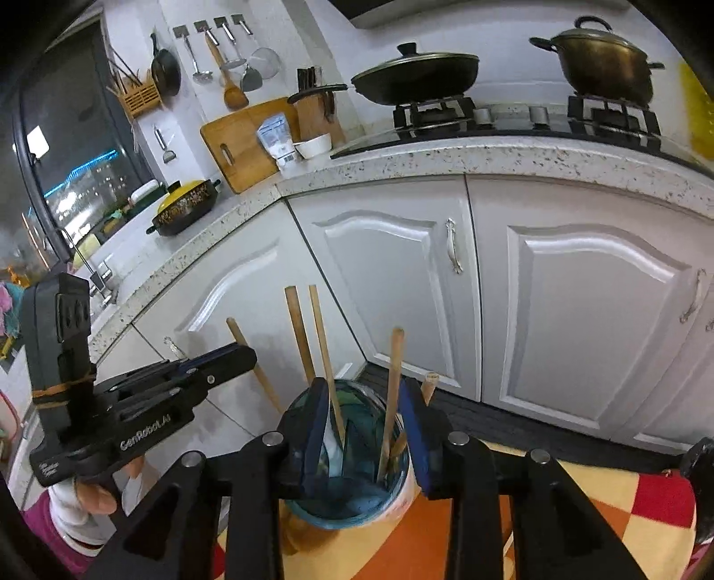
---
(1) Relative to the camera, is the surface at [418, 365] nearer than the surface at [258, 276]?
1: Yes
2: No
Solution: 2
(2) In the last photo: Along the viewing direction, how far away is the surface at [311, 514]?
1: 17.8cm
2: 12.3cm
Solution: 1
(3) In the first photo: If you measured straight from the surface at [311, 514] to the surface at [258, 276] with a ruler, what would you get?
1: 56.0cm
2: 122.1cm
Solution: 1
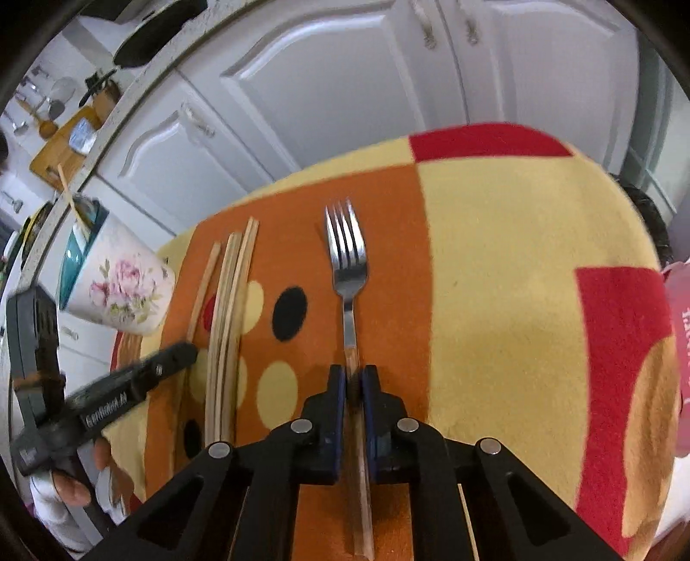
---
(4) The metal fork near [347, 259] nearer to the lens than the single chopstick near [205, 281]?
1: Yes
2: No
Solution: 1
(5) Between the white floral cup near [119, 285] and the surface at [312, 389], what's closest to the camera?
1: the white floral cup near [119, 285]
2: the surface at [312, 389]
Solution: 2
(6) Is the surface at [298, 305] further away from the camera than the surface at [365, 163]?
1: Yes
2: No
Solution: 2
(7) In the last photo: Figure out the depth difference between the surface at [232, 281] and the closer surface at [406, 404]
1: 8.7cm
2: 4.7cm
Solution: 1
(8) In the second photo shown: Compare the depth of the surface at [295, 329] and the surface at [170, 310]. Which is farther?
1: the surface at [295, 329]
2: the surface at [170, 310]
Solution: 2
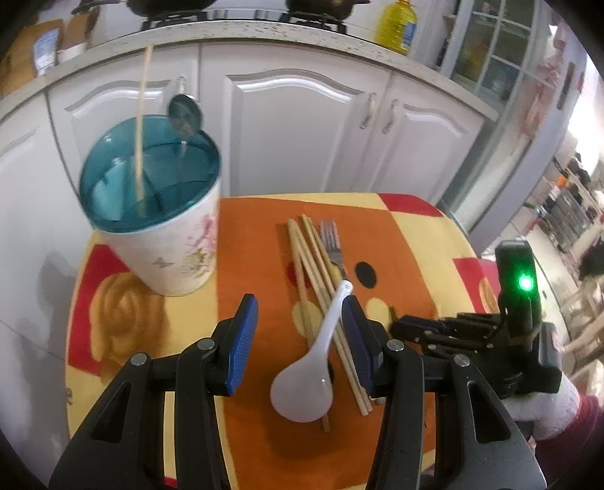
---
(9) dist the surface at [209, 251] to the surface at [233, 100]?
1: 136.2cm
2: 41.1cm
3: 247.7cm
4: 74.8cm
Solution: 2
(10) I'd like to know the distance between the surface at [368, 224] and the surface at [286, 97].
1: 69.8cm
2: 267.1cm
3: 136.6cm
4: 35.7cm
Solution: 4
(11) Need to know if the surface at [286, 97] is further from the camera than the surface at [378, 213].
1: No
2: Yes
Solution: 2
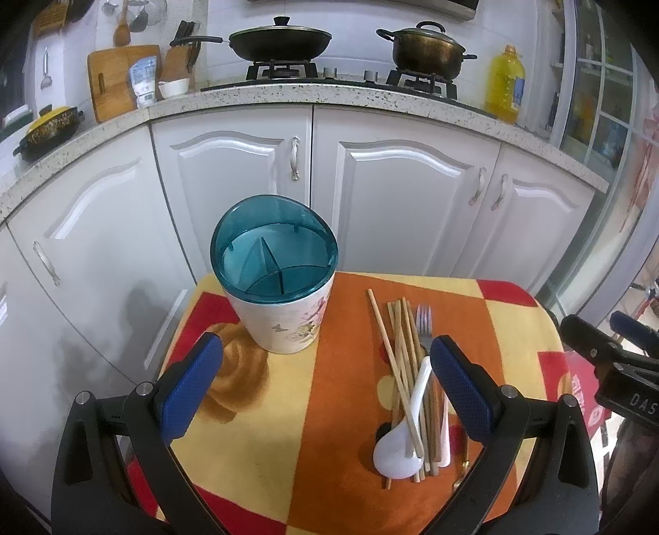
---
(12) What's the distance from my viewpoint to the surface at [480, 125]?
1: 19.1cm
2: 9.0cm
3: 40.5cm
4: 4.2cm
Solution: 3
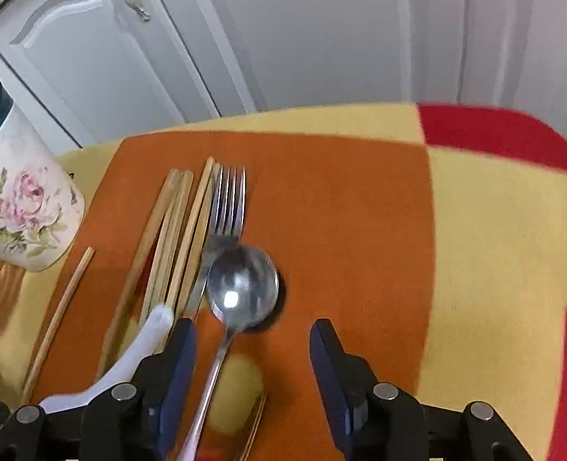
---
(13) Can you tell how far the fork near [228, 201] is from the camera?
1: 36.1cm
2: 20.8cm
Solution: 2
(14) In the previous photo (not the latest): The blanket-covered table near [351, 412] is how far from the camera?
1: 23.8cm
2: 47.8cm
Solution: 1
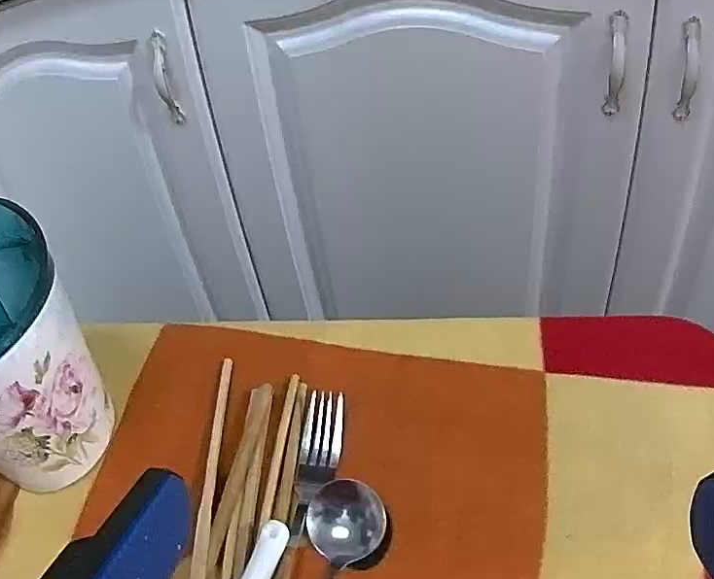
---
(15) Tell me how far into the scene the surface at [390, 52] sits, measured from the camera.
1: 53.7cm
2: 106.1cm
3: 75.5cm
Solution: 1
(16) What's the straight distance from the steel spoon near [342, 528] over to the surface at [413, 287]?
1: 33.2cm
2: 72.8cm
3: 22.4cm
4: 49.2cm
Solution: 4
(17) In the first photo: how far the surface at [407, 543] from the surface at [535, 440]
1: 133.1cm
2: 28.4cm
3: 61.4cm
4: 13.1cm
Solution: 3
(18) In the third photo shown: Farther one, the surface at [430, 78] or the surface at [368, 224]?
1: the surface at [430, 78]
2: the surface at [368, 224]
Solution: 1
